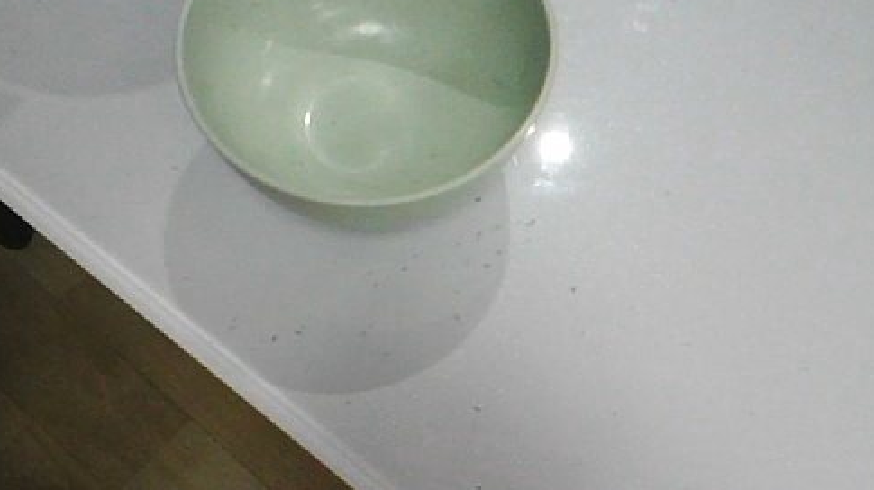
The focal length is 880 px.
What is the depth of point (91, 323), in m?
1.200
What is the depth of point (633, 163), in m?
0.366
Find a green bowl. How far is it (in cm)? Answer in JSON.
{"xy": [364, 53], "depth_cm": 37.4}
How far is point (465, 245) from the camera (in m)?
0.351
